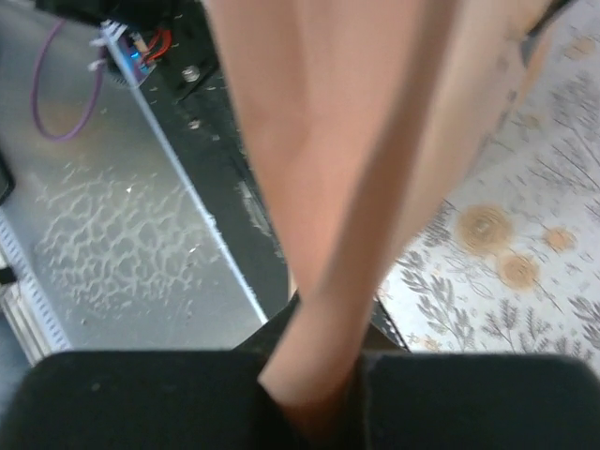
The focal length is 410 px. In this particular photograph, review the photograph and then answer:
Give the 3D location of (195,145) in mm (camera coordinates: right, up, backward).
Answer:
(-109, 83, -434)

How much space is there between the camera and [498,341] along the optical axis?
32.3 centimetres

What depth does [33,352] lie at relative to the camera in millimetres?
660

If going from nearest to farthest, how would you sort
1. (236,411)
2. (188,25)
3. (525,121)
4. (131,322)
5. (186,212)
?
1. (236,411)
2. (525,121)
3. (188,25)
4. (186,212)
5. (131,322)

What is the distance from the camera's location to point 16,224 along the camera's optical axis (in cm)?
62.0

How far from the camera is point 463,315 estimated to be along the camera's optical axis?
0.33m

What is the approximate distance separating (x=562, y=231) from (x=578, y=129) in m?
0.07

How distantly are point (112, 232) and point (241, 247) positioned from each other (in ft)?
0.65

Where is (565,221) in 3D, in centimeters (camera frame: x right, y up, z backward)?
(19.7, 0.2, -28.6)

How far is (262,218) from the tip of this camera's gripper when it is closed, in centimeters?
26.4

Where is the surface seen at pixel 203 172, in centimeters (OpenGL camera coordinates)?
(-10.0, 5.5, -43.4)

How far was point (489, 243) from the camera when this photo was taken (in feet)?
1.03

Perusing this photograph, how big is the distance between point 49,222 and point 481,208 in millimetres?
558

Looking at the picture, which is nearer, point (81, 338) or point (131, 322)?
point (131, 322)

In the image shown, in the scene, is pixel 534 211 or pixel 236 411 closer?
pixel 236 411

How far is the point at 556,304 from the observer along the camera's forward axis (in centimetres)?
29.8

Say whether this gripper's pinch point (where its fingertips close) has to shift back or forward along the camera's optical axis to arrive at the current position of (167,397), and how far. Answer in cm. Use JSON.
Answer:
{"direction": "back", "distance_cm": 11.7}

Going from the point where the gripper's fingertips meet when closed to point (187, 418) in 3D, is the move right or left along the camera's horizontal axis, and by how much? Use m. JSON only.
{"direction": "left", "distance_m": 0.017}

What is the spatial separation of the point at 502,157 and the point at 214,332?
0.35 m

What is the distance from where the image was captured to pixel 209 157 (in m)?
0.43

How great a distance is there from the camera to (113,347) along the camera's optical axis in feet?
1.83

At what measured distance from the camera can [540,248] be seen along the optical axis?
29.7 cm

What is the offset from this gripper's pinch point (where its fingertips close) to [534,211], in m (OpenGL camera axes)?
(0.169, 0.030, -0.146)

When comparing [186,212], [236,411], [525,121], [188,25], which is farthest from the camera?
[186,212]

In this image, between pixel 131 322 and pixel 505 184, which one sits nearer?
pixel 505 184

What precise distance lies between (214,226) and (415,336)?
0.765ft

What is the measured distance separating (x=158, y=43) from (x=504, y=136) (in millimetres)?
350
